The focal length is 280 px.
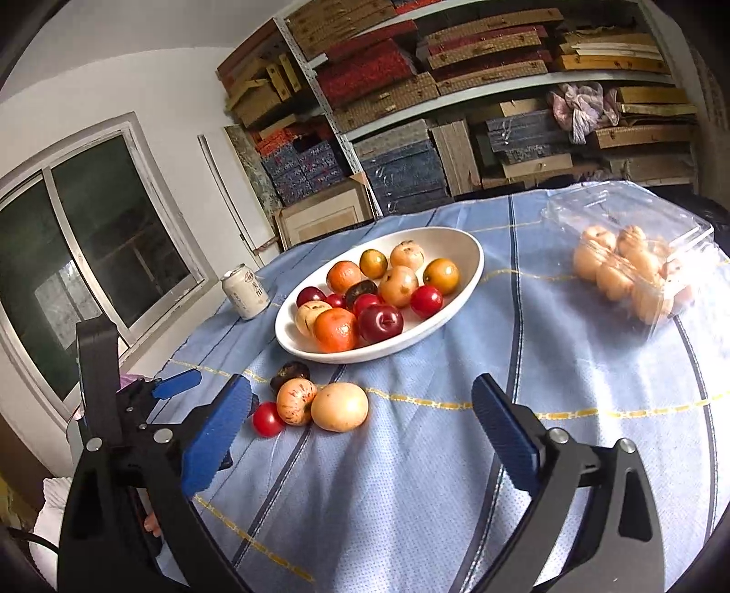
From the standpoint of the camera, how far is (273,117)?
1.48m

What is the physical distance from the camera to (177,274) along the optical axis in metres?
1.31

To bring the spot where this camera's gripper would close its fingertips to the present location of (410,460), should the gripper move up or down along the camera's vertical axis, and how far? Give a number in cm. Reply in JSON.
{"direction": "down", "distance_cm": 6.8}

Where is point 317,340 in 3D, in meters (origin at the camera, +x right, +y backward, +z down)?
(-0.041, -0.260, 0.038)

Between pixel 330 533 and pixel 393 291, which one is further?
pixel 393 291

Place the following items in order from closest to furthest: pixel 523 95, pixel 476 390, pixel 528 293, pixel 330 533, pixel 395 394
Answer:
1. pixel 476 390
2. pixel 330 533
3. pixel 395 394
4. pixel 528 293
5. pixel 523 95

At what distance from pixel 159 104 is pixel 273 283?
1.57 meters

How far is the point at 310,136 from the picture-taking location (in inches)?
61.89

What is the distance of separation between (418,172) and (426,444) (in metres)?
1.35

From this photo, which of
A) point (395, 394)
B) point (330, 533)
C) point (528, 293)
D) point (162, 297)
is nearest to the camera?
point (330, 533)

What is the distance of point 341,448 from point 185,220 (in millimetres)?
1516

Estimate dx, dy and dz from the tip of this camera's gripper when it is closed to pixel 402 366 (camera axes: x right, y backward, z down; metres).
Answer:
(0.035, -0.108, 0.020)

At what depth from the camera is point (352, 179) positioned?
1352mm

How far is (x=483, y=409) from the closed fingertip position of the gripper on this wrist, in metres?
0.06

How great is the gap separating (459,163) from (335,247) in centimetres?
92.3

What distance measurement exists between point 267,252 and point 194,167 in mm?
721

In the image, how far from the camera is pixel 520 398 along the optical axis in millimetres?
160

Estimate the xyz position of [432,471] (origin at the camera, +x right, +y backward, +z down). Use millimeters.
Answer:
(45, -147, 106)

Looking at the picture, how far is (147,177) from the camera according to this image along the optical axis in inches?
43.25

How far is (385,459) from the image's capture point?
6.58 inches

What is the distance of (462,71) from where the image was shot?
2.855 ft

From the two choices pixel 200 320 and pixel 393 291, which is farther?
pixel 200 320

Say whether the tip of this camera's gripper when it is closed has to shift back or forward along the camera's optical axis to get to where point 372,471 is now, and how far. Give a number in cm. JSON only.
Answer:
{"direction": "forward", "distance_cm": 3.2}

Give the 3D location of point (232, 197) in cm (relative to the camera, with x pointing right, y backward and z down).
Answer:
(-77.5, -147.6, -61.8)

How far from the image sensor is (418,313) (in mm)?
261

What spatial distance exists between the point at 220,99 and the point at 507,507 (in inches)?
86.37

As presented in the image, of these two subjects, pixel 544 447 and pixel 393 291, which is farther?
pixel 393 291
